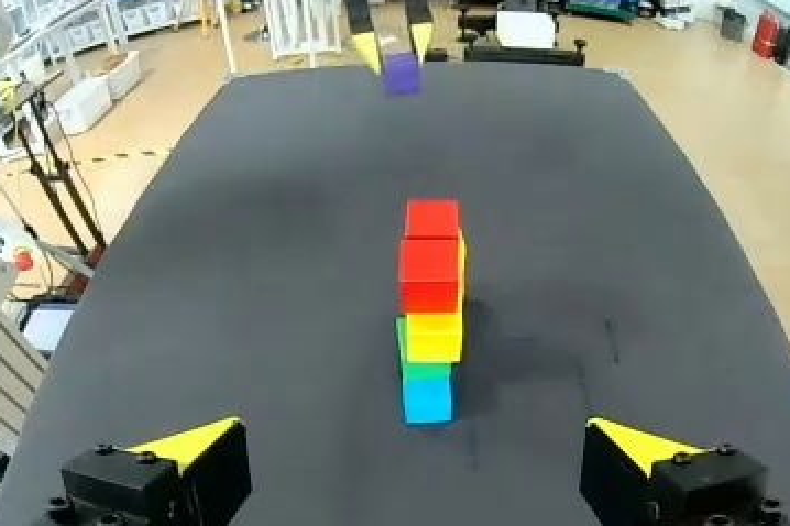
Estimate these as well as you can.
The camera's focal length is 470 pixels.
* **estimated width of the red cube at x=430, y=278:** 3.0 cm
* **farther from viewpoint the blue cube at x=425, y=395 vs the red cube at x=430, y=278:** the blue cube
